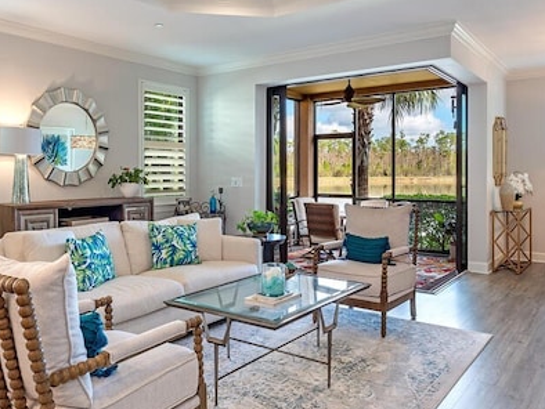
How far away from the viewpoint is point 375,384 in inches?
123

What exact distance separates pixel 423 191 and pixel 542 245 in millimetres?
1941

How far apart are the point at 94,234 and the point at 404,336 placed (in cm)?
260

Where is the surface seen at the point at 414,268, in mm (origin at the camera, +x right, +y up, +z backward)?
(1301, -581, -4460)

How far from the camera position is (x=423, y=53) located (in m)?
5.03

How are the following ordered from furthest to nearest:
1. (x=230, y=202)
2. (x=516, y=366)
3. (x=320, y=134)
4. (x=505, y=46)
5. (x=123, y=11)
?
(x=320, y=134), (x=230, y=202), (x=505, y=46), (x=123, y=11), (x=516, y=366)

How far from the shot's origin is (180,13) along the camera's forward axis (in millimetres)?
4623

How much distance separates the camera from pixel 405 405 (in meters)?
2.86

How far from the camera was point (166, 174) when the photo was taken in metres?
6.76

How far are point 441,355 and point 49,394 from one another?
2.76 metres

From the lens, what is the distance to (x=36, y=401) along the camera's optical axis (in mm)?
1777

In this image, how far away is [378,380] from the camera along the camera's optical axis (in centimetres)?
318

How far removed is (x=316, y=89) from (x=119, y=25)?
4.45 metres

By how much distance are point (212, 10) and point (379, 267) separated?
2882 mm

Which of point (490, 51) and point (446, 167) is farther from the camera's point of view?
point (446, 167)

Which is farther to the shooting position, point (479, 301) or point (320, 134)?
point (320, 134)

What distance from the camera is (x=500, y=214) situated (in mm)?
6670

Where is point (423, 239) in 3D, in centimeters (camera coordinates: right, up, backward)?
(255, -58, -815)

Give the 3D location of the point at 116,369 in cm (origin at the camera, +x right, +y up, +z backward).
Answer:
(-63, -67, -204)

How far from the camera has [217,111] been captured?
6.97 m

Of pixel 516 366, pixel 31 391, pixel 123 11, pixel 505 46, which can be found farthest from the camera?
pixel 505 46

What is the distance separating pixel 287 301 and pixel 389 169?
585cm

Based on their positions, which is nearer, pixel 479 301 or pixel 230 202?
pixel 479 301
